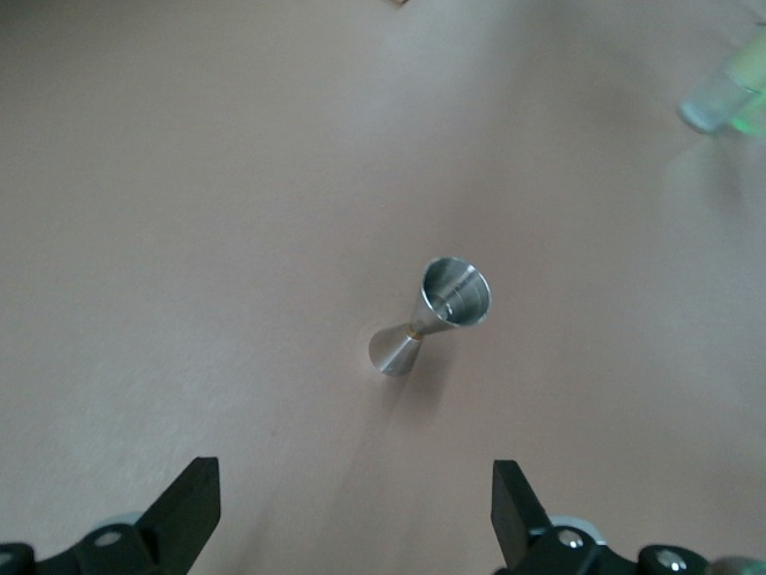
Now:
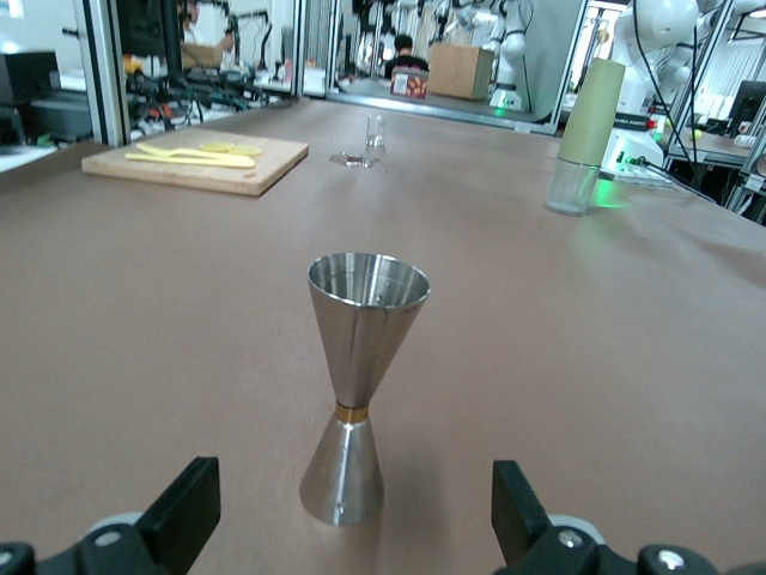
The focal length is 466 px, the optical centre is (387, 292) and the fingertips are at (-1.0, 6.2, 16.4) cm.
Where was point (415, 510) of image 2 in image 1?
[427, 380]
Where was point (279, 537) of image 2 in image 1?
[349, 365]
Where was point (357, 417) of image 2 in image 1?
[416, 337]
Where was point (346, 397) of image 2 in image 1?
[415, 326]
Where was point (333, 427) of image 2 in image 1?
[401, 332]
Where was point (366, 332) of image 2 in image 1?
[435, 325]
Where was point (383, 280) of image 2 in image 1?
[459, 301]
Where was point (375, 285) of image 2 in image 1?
[454, 300]
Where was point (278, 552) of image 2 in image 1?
[346, 375]
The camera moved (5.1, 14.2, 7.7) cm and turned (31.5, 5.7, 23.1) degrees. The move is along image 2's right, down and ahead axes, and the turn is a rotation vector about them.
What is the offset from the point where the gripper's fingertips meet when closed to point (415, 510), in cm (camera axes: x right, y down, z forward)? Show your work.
Same point in image 1: (427, 380)
Lens distortion: small
Without the rotation = (427, 380) rotated by (-31.5, -5.7, -23.1) degrees = (488, 679)
Parallax in y = 679 - 510 = 169 px
Pixels from centre = 679 - 292 = 387 px
Depth = (focal length * move down - pixels from centre * move ahead) / parallax = (466 * 14.2 - 387 * 7.7) / 169 = (6617.2 - 2979.9) / 169 = 3637.3 / 169 = 21.5 cm
Right of the camera = (x - centre x) * depth / focal length = (415 - 387) * 21.5 / 466 = 1.3 cm
Down from the camera = (y - centre y) * depth / focal length = (510 - 292) * 21.5 / 466 = 10.1 cm
From the fingertips = (right, down, depth) - fingertips = (1.3, 10.1, 21.5) - (-1.0, 6.2, 16.4) = (2.3, 3.9, 5.1) cm
Would closing now pinch that exact spot? no
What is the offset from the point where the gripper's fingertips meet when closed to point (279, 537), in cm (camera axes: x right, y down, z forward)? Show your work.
Same point in image 1: (349, 365)
Lens distortion: small
Without the rotation = (349, 365) rotated by (-31.5, -5.7, -23.1) degrees = (388, 708)
Parallax in y = 708 - 537 = 171 px
Pixels from centre = 708 - 292 = 416 px
Depth = (focal length * move down - pixels from centre * move ahead) / parallax = (466 * 14.2 - 416 * 7.7) / 171 = (6617.2 - 3203.2) / 171 = 3414 / 171 = 20.0 cm
Right of the camera = (x - centre x) * depth / focal length = (279 - 387) * 20.0 / 466 = -4.6 cm
Down from the camera = (y - centre y) * depth / focal length = (537 - 292) * 20.0 / 466 = 10.5 cm
From the fingertips = (right, down, depth) - fingertips = (-4.6, 10.5, 20.0) - (-1.0, 6.2, 16.4) = (-3.6, 4.3, 3.6) cm
Would closing now pinch that exact spot? no
